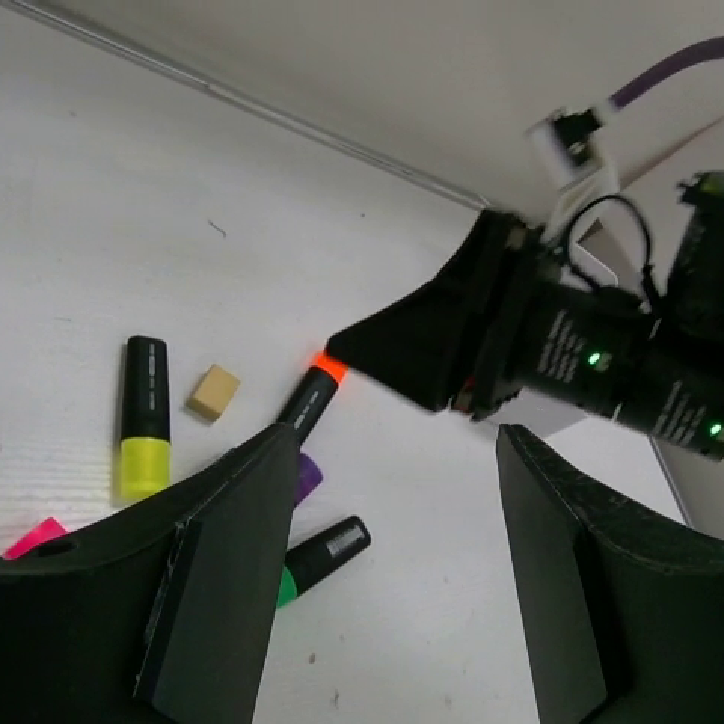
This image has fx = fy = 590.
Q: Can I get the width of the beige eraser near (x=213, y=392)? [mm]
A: 25 millimeters
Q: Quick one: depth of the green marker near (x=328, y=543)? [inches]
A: 15.1 inches
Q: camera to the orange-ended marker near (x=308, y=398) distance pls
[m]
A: 0.428 meters
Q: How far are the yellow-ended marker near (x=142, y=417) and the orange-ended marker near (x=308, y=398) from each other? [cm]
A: 12.0 centimeters
